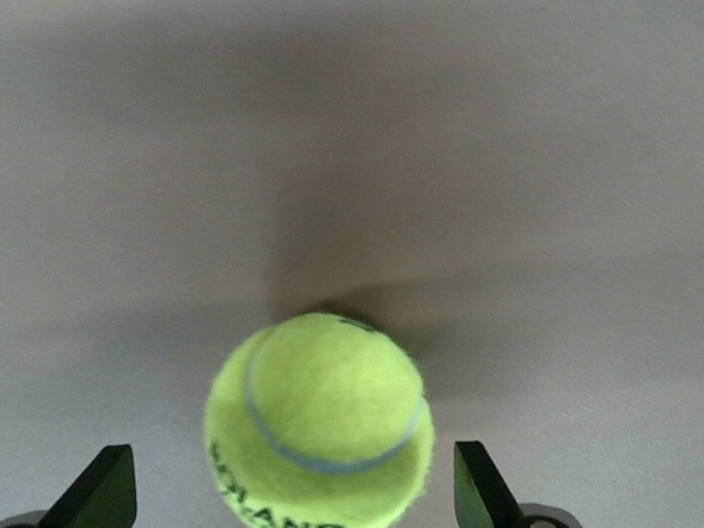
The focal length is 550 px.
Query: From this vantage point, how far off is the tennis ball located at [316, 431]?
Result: 14.0 centimetres
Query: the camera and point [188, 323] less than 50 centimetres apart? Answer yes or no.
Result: yes
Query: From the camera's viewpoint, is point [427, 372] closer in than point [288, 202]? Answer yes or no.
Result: no
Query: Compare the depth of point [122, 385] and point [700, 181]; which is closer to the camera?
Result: point [700, 181]
